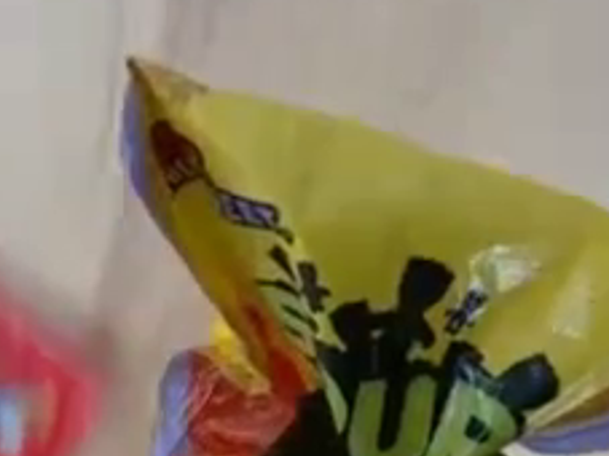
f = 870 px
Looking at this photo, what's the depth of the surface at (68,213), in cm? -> Approximately 22.2 centimeters.
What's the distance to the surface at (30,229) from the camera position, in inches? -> Approximately 8.9 inches.
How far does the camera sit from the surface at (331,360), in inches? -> Approximately 3.2 inches.
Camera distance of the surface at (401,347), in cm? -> Approximately 8.1 centimeters.
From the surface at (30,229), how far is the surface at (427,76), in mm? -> Approximately 109 millimeters.
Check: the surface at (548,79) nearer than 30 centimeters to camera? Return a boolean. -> True
